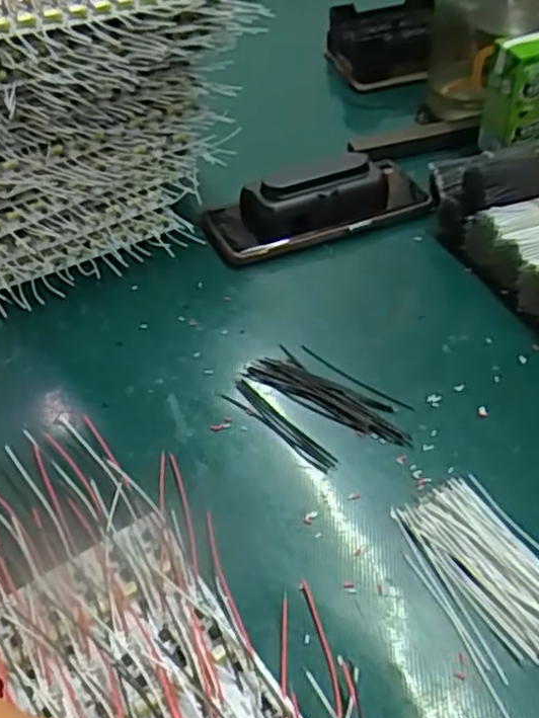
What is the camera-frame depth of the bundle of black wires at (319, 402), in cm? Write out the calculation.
Opposite edges: (244, 365), (409, 446)
True size across the view: about 10.3 cm
Size in pixels = sqrt((409 - 244)^2 + (446 - 365)^2) = 184 px
Focal length: about 670 px
Distance from the camera = focal length * true size / size in pixels = 670 * 10.3 / 184 = 37.5 cm
